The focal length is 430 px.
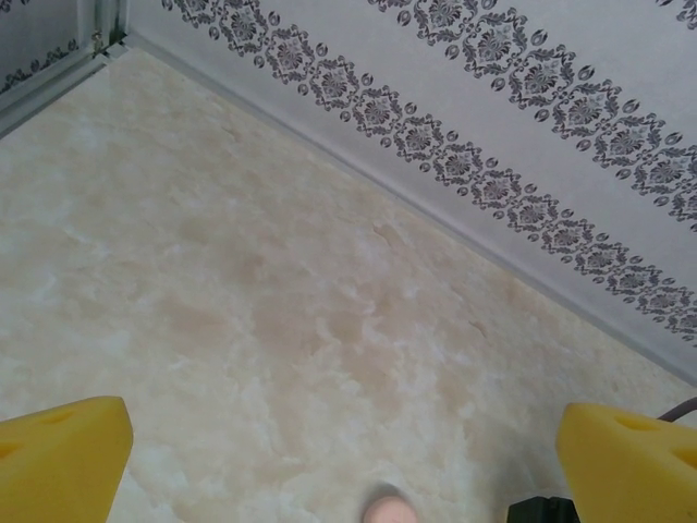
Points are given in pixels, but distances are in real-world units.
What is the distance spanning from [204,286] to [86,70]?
0.928 ft

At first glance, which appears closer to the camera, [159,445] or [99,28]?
[159,445]

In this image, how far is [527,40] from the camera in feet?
1.354

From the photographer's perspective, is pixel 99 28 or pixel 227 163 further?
pixel 99 28

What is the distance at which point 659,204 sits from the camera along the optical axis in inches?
19.44

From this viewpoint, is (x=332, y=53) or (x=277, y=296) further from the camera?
(x=332, y=53)

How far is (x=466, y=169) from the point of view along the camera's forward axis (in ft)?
1.751

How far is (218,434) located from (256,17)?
428 mm

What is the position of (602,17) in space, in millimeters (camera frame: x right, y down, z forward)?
(236, -223, 382)

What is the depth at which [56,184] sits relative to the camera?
1.216 feet

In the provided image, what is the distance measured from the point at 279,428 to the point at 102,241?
0.716 ft

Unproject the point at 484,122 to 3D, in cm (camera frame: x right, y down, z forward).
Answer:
(16.2, -16.2, 48.4)

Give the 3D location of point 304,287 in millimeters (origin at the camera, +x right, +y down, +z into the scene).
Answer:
(-37, 22, 430)

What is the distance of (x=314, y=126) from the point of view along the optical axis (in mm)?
550

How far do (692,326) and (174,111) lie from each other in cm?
74.9

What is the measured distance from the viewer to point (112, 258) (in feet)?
1.181

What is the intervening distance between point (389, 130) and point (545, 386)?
0.361 meters

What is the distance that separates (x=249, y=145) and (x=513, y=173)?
31.7 cm

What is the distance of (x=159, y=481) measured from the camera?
0.298 meters

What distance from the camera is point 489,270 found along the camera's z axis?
0.570 metres

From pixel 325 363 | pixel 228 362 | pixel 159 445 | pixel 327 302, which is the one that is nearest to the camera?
pixel 159 445

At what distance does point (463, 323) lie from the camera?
0.502 m

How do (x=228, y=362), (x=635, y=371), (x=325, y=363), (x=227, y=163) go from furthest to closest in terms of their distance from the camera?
(x=635, y=371), (x=227, y=163), (x=325, y=363), (x=228, y=362)
